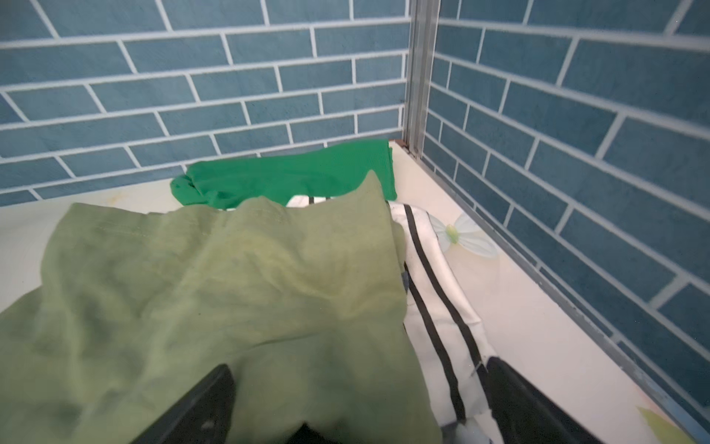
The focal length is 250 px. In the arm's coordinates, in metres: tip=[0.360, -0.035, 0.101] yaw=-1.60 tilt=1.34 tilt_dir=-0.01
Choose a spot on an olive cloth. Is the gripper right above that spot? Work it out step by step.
Olive cloth: pixel (214, 292)
Spot straight below the gripper: (360, 392)
Error right in the image ≈ -0.088 m
Error up in the image ≈ 0.050 m
Image right, in the arm's axes = (cos(yaw), sin(yaw)) = (cos(-1.60), sin(-1.60)) = (-0.029, -1.000)
Image up, in the arm's axes = (-sin(yaw), cos(yaw)) = (1.000, -0.029)
Move = error right × image right + error up × image up = -0.088 × (-0.029, -1.000) + 0.050 × (1.000, -0.029) = (0.053, 0.087) m
Goal = tip + move = (0.360, -0.035) + (0.053, 0.087) = (0.413, 0.052) m
Length of the move = √(0.053² + 0.087²) = 0.102 m
Lined up (within 0.02 m)? 0.102 ≥ 0.02, so no
